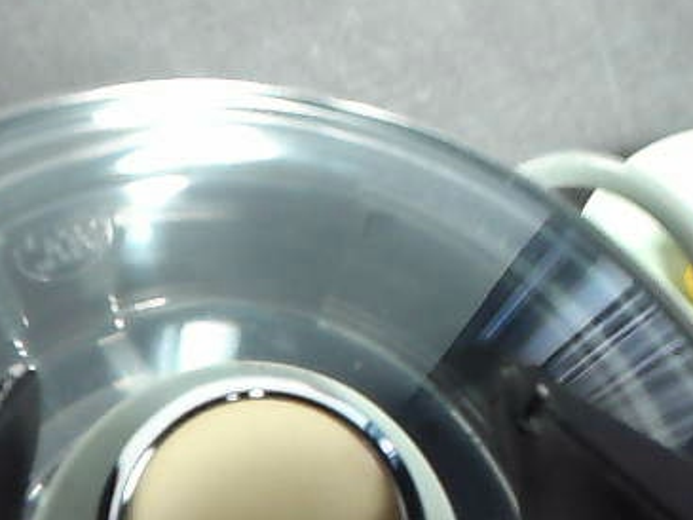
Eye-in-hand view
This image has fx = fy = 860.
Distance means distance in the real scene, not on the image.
1. How far from point column 561, row 376 is point column 452, row 167?
Looks like 0.058 m.
2. Who's farther from the camera here, point column 295, row 401 or point column 538, row 118?
Point column 538, row 118 is deeper.
3. How far are point column 295, row 401 and point column 384, row 274 from each other?
Looks like 0.113 m.
4. i need the depth for point column 452, row 167
About 0.220 m.
5. How much distance lies between point column 684, row 71 and point column 538, row 118, point to point?
0.085 m or so.
6. What is the distance between the camera and point column 384, row 274?
Roughly 0.239 m.
